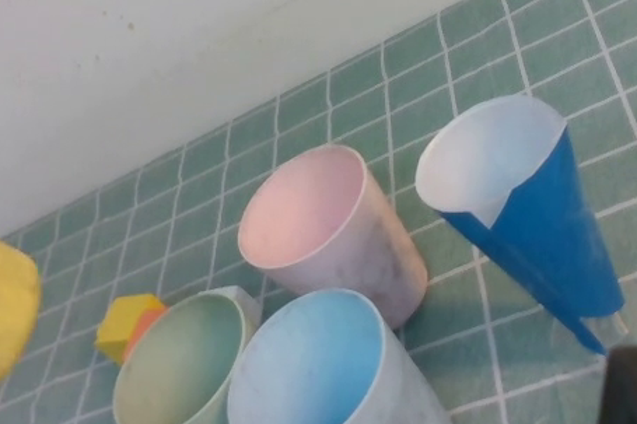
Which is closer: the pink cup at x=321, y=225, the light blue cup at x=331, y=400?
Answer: the light blue cup
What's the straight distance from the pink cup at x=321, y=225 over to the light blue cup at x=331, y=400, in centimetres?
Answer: 9.8 cm
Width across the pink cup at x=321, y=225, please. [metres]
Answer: 0.060 m
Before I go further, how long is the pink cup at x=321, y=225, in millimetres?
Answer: 104 mm
